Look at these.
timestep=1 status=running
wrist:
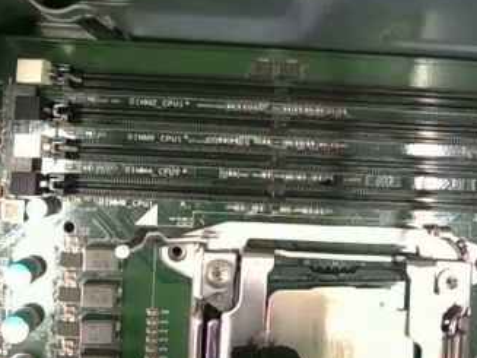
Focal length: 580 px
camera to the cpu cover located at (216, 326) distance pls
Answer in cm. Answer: 17.1
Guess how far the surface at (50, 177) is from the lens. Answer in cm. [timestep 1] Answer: 15.8
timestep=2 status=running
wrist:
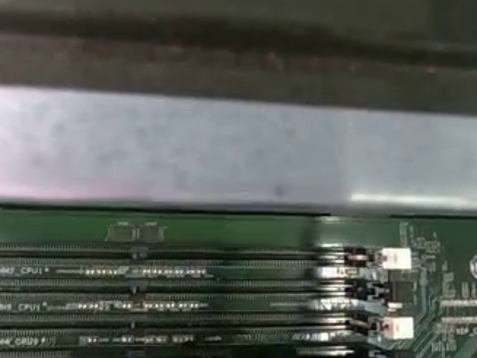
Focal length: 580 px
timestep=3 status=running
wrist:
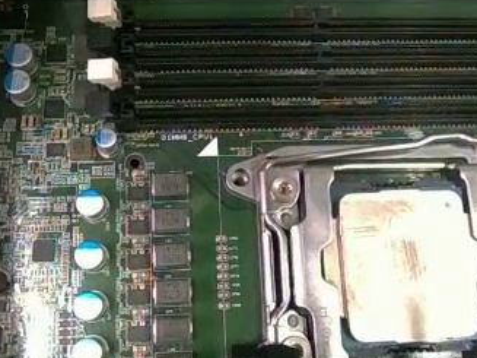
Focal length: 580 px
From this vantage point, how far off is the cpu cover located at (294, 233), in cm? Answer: 17.2
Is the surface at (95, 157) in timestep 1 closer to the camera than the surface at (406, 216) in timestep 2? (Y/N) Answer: Y
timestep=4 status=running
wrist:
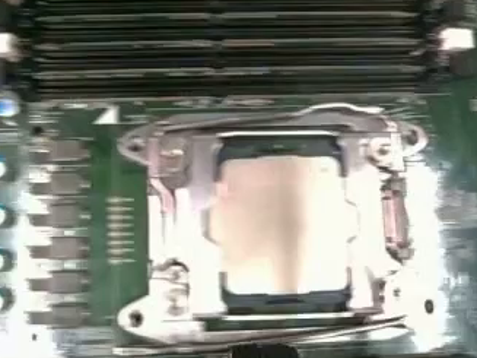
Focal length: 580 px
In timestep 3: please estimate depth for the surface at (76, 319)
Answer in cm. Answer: 16.6
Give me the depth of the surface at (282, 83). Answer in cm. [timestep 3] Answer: 18.6
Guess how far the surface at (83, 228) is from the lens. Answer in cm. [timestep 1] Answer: 17.2
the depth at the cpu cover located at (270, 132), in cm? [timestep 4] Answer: 19.1
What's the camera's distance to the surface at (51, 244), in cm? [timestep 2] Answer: 17.4
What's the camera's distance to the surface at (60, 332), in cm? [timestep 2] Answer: 17.2
